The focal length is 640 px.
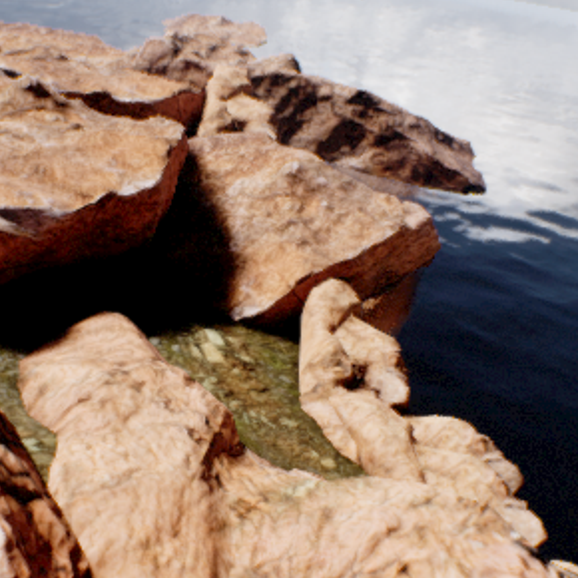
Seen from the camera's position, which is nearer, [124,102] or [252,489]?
[252,489]

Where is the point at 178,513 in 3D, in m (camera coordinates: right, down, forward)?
(-4.65, 9.32, 25.51)

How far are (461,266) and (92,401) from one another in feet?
166

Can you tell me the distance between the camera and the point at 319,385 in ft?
141

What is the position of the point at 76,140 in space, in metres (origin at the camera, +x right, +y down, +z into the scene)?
(-17.49, -12.04, 50.90)

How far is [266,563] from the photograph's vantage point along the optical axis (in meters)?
25.5

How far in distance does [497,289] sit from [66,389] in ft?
162

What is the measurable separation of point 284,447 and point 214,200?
1323 inches

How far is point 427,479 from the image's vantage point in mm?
37394

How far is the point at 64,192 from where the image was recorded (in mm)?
43497

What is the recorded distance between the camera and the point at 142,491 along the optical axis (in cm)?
2534

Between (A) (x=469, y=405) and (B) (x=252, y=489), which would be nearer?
(B) (x=252, y=489)

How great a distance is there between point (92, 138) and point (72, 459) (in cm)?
3244

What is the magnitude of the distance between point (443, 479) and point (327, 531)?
13483mm

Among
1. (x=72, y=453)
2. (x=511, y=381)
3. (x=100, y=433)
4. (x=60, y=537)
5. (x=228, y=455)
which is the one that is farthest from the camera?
(x=511, y=381)

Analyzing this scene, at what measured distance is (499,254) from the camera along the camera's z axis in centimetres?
7614

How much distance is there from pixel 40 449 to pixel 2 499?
22.8ft

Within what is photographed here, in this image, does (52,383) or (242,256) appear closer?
(52,383)

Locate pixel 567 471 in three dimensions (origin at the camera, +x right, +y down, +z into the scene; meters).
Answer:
(18.45, 12.51, 45.58)

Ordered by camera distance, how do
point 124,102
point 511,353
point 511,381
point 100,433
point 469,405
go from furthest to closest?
point 124,102, point 511,353, point 511,381, point 469,405, point 100,433

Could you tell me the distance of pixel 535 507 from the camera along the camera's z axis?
41826 mm

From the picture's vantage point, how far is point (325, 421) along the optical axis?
4089cm

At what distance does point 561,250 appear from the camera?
265ft
